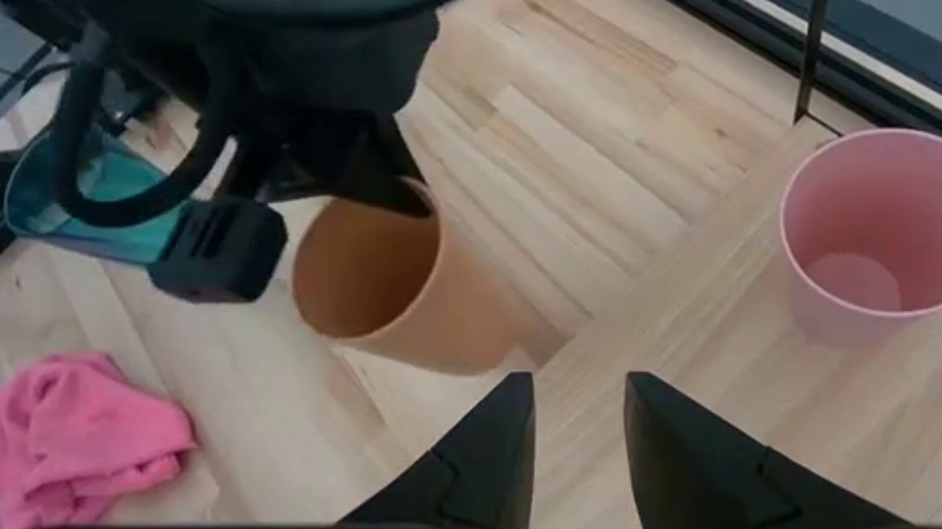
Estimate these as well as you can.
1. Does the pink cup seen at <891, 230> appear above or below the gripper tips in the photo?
above
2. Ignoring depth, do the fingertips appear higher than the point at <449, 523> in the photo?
yes
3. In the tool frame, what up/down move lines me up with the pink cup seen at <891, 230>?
0.023 m down
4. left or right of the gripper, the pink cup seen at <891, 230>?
right
